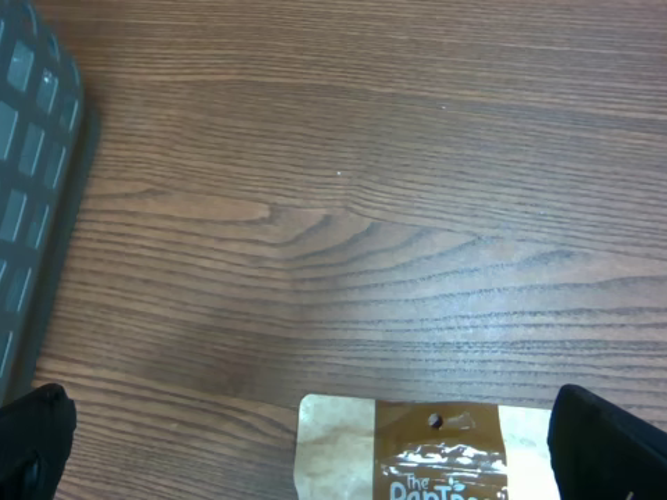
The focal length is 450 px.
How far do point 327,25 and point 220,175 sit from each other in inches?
5.10

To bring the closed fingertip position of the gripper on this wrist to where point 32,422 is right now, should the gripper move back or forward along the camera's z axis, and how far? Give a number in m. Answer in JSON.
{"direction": "back", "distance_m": 0.018}

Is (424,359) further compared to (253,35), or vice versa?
(253,35)

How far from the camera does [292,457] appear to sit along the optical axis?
0.858 ft

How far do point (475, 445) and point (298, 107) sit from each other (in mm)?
232

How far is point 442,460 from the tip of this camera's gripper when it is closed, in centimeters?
18.0

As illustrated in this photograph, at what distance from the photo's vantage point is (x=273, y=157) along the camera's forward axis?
0.976ft

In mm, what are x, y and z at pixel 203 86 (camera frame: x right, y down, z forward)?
(-91, -114, 310)

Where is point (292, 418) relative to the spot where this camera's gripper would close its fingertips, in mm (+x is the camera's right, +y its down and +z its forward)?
(-17, 66, 171)

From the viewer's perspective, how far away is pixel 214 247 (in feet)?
0.943

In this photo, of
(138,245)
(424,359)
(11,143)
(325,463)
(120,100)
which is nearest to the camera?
(11,143)

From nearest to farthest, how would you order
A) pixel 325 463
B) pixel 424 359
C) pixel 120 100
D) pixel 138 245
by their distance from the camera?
1. pixel 325 463
2. pixel 424 359
3. pixel 138 245
4. pixel 120 100

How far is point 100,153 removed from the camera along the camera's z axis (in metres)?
0.304

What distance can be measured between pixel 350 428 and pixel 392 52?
0.796ft

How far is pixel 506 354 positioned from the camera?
0.268 m

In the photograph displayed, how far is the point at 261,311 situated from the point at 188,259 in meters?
0.060

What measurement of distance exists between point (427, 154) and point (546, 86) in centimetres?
8.9

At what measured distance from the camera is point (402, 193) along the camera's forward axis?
28.9 centimetres

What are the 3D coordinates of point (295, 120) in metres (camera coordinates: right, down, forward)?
(-0.026, -0.087, 0.302)

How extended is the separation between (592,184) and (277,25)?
23.3cm

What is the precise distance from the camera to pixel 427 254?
0.922ft

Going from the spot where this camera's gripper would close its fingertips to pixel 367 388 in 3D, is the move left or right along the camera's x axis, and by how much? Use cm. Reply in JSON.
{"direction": "right", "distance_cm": 2.7}

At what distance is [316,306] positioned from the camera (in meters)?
0.278

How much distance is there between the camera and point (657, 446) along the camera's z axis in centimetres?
7.0

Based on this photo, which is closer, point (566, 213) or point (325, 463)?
point (325, 463)

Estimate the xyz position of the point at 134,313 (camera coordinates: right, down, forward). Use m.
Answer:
(-0.128, 0.041, 0.281)

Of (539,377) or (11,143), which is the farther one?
(539,377)
